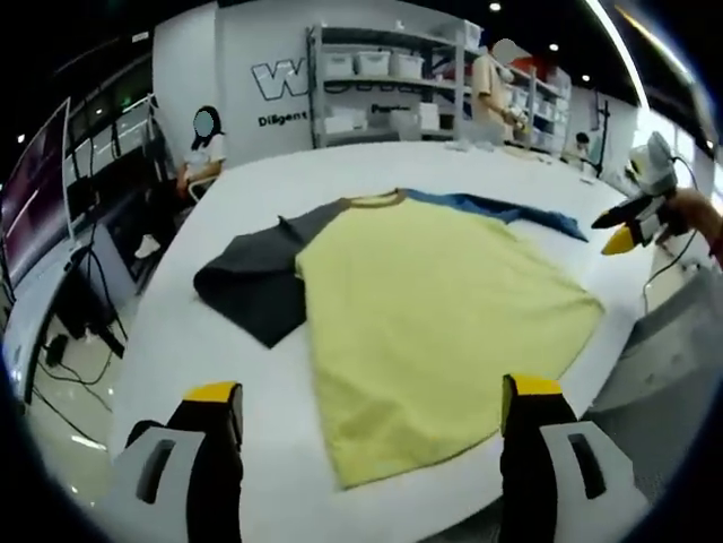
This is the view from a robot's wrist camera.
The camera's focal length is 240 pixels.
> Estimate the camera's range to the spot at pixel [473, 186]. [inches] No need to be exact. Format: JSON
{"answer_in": 22}
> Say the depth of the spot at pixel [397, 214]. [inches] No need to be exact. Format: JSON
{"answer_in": 16}
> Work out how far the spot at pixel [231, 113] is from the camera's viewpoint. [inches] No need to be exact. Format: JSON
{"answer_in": 71}
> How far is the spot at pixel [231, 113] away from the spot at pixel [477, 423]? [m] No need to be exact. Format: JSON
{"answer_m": 2.85}
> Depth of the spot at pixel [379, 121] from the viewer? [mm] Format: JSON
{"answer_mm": 2491}
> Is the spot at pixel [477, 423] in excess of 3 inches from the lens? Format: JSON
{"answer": true}
